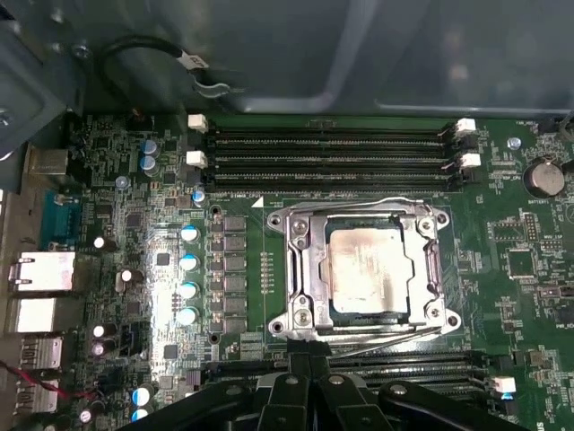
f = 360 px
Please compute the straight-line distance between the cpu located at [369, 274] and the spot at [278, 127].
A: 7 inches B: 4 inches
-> B
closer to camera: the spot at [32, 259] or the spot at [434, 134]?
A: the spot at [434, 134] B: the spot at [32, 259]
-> B
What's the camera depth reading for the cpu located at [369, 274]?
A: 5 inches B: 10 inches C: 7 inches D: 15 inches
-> C
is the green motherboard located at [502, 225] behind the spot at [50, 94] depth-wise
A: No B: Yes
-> B
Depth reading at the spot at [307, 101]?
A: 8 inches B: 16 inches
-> A
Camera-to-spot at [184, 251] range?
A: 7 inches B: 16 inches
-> A
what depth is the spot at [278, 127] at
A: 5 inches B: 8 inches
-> B
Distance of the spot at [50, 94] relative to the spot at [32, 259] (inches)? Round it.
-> 3 inches
